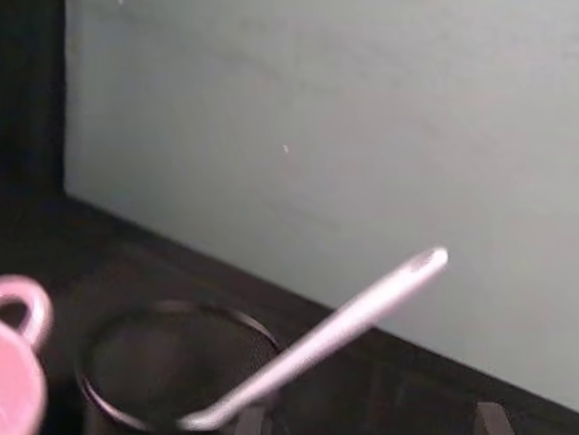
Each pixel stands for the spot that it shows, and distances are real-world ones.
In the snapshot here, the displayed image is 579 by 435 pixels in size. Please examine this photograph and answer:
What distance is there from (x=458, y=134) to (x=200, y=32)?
40.8 cm

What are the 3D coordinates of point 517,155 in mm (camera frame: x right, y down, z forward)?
(294, -80, 650)

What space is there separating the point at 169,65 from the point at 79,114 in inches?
8.37

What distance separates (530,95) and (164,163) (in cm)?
57.2

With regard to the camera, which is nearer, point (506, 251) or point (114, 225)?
point (114, 225)

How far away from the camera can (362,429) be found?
35.2 centimetres

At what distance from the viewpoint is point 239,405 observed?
0.223 metres

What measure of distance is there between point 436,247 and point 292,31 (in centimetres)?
36.5

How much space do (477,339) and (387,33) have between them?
45.0cm

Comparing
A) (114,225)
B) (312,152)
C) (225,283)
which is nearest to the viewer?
(225,283)

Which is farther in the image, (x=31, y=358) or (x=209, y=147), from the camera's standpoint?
(x=209, y=147)

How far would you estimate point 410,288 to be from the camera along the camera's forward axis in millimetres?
196

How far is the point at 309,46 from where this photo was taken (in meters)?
0.727

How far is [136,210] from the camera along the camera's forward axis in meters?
0.940

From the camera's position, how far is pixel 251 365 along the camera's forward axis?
258 millimetres

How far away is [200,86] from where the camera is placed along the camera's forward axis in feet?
2.681

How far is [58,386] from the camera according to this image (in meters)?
0.346

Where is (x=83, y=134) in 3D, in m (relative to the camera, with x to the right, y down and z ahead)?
(-0.356, -0.145, 0.943)

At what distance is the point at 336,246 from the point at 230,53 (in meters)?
0.326

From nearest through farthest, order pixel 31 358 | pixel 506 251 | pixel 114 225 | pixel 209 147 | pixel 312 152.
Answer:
pixel 31 358 < pixel 114 225 < pixel 506 251 < pixel 312 152 < pixel 209 147

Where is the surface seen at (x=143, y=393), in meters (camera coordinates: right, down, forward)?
(-0.067, 0.081, 0.243)

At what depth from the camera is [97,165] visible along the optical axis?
3.117 feet

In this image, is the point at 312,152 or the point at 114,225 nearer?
the point at 114,225
